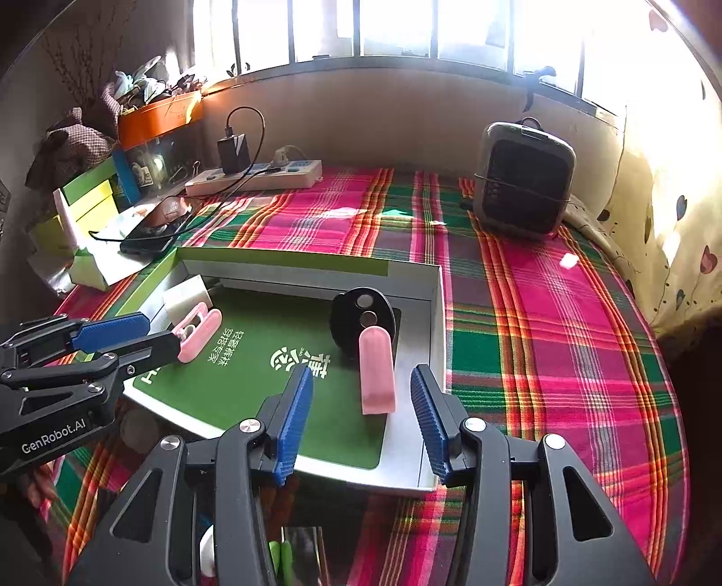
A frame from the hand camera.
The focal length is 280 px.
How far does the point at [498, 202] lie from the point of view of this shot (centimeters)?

Approx. 27 centimeters.

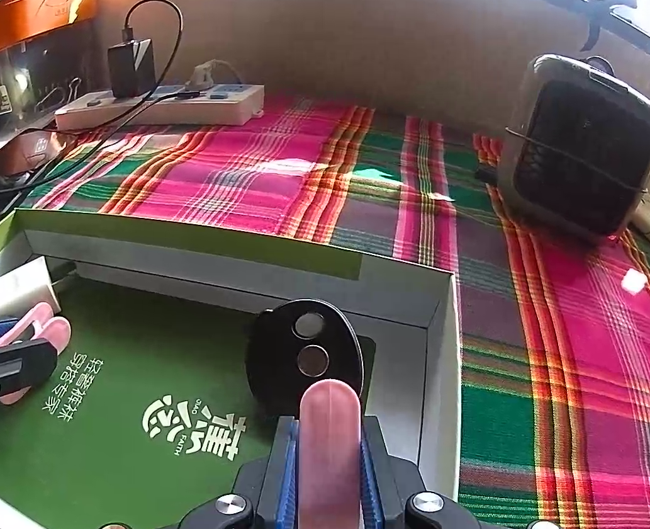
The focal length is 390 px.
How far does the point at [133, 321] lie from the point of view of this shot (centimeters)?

Approx. 16 centimeters.

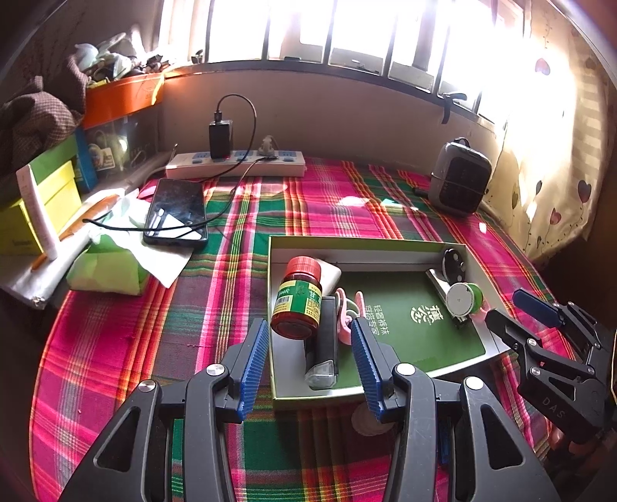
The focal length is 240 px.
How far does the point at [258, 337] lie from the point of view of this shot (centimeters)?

Approx. 10 centimeters.

